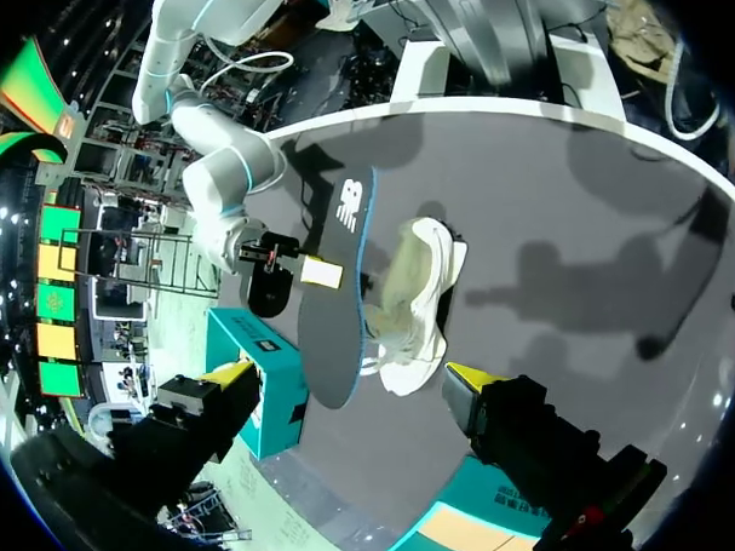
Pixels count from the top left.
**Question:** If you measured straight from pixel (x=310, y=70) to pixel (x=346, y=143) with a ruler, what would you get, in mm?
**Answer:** Roughly 2474 mm

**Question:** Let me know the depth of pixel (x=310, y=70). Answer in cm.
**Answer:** Roughly 207.7 cm

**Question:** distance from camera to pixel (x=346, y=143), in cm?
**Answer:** Roughly 58.2 cm

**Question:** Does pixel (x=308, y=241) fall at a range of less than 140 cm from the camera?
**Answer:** Yes

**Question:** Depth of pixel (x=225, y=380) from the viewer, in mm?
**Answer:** Roughly 75 mm

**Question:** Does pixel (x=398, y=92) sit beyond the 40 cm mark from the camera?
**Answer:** Yes

